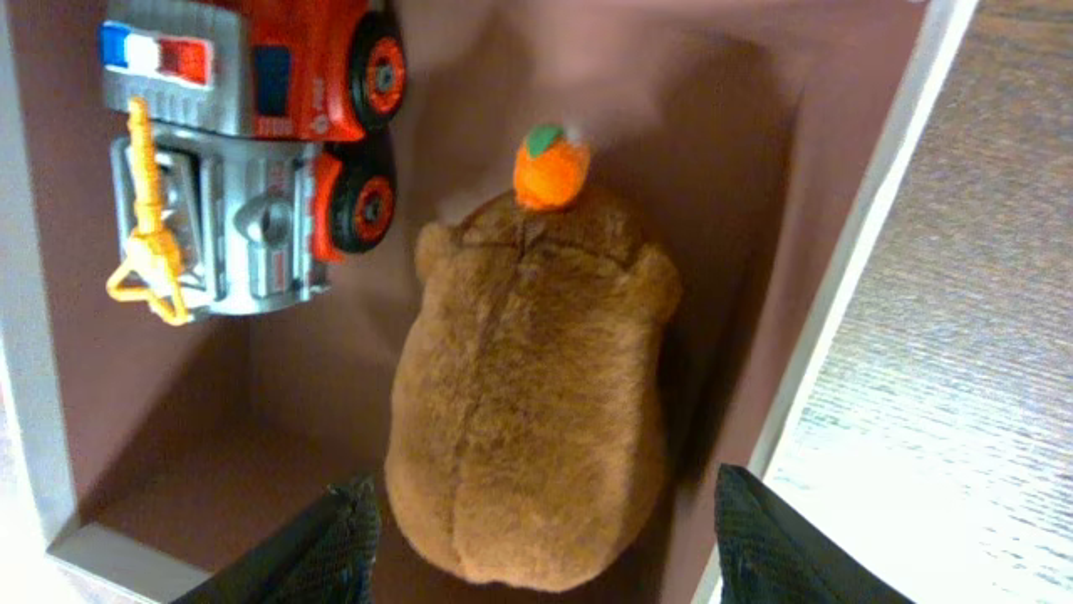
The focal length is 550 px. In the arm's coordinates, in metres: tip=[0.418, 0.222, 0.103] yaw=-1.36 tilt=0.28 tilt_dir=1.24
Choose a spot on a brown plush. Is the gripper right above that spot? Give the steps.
Brown plush: at (527, 458)
Spot straight below the gripper: (570, 401)
Gap right in the image ≈ -0.009 m
Gap up in the image ≈ -0.013 m
Image right, in the arm's axes = (cos(yaw), sin(yaw)) = (cos(-1.36), sin(-1.36)) = (0.209, -0.978)
Image up, in the arm's axes = (-sin(yaw), cos(yaw)) = (0.978, 0.209)
Move = gap right × image right + gap up × image up = -0.009 × (0.209, -0.978) + (-0.013) × (0.978, 0.209) = (-0.015, 0.006) m
New position = tip + move = (0.418, 0.222) + (-0.015, 0.006) = (0.403, 0.228) m
Length of the move = √((-0.015)² + 0.006²) = 0.016 m
Lined up (within 0.02 m)? 0.016 < 0.02, so yes
